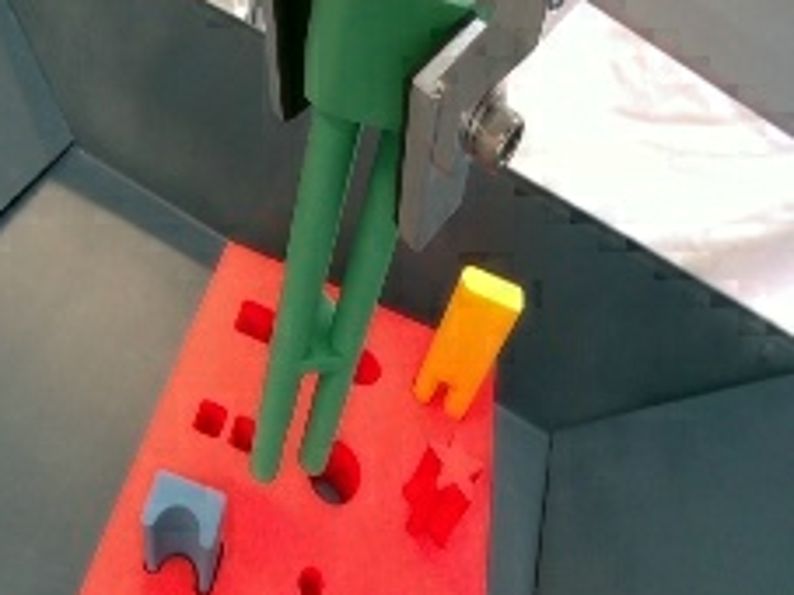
Operator: If I'm looking through this camera, how far away is the yellow block at pixel <484, 309>?
Robot: 34.3 centimetres
Operator: Length of the yellow block at pixel <484, 309>?
Robot: 7.8 centimetres
Operator: Teleop here, how wide is the yellow block at pixel <484, 309> so I can set the jaws?
Robot: 4.0 centimetres
